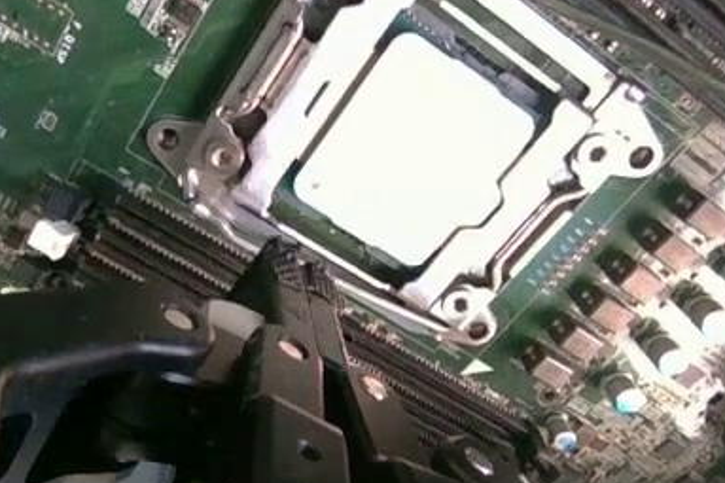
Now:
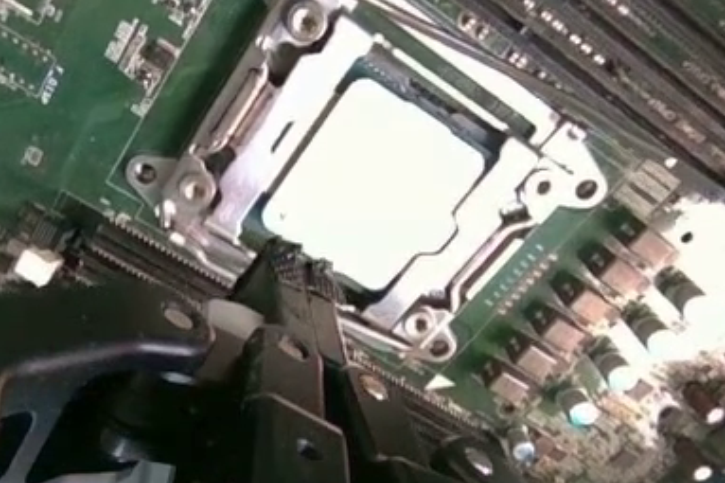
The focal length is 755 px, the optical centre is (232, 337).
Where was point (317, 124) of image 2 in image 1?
[355, 84]
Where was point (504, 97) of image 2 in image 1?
[557, 55]
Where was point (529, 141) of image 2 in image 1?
[582, 103]
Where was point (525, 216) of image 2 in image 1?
[575, 187]
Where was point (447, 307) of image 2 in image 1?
[488, 286]
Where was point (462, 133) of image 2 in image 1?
[511, 94]
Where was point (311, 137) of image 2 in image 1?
[348, 98]
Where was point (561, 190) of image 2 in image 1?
[615, 157]
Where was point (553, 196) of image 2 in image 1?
[606, 164]
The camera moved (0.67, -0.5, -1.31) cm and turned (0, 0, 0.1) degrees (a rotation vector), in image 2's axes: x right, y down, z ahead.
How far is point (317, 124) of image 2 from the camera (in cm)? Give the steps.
In image 1: (355, 84)
Lens distortion: small
With the camera's turn undone = (355, 84) rotated by (0, 0, -0.1) degrees = (355, 84)
Parallax in y = 84 - 124 = -40 px
Pixels from centre = 84 - 337 = -253 px
Depth = (focal length * move down - pixels from centre * move ahead) / parallax = (755 * (-0.5) - (-253) * (-1.31)) / (-40) = (-377.5 - 331.43) / (-40) = -708.93 / (-40) = 17.7 cm
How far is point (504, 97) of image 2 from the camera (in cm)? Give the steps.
In image 1: (557, 55)
Lens distortion: small
With the camera's turn undone = (557, 55) rotated by (0, 0, -0.1) degrees = (557, 54)
Parallax in x = 557 - 504 = 53 px
Pixels from centre = 557 - 232 = 325 px
Depth = (focal length * move right - pixels from centre * move ahead) / parallax = (755 * 0.67 - 325 * (-1.31)) / 53 = (505.85 - (-425.75)) / 53 = 931.6 / 53 = 17.6 cm
